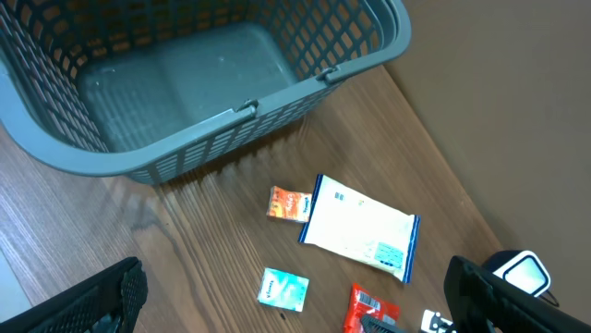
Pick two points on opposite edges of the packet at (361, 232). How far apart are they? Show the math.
Real span ≈ 12.1 cm
Endpoints: (352, 258), (374, 201)
Apparent span = sqrt((374 - 352)^2 + (258 - 201)^2) = 61 px
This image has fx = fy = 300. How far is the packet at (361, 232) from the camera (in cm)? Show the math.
Distance from the camera = focal length * real span / apparent span = 300 * 12.1 / 61 = 59.5 cm
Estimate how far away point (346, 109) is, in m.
0.671
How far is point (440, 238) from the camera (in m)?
0.656
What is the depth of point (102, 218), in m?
0.456
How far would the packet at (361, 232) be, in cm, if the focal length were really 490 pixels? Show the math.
Distance from the camera = focal length * real span / apparent span = 490 * 12.1 / 61 = 97.2 cm
